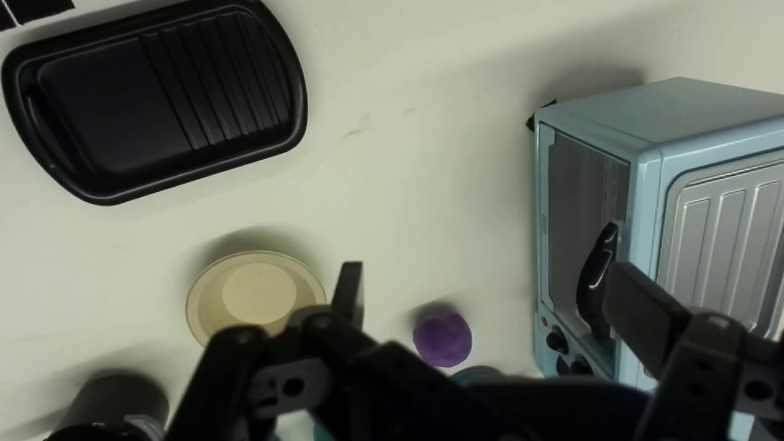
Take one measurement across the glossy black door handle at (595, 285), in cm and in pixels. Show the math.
Physical size ≈ 10.1 cm
Edge pixels: (591, 331), (600, 234)
Size in the image = √((600 − 591)² + (331 − 234)²) = 97 px
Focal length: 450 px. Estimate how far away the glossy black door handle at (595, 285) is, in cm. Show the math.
Distance = focal length × physical size / size in the image = 450 × 10.1 / 97 = 46.9 cm
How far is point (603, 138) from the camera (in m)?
0.413
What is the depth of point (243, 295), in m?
0.551
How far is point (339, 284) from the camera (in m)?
0.139
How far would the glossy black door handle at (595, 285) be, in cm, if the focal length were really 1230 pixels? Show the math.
Distance = focal length × physical size / size in the image = 1230 × 10.1 / 97 = 128.1 cm
